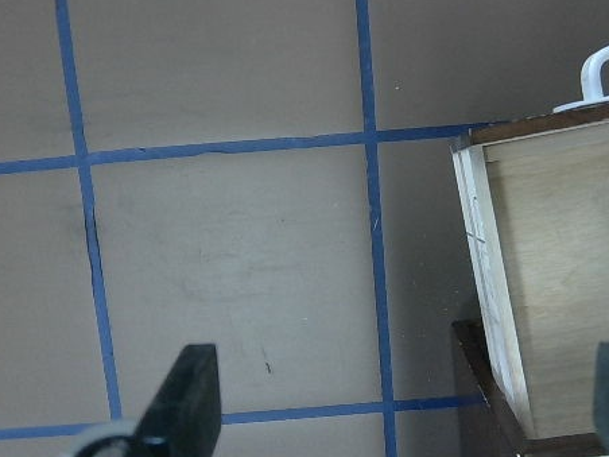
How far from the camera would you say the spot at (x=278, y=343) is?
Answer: around 553 mm
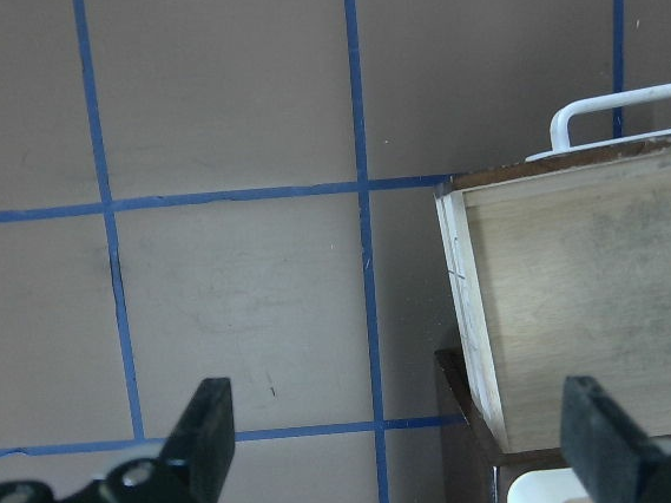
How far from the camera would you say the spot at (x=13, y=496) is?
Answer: around 94 mm
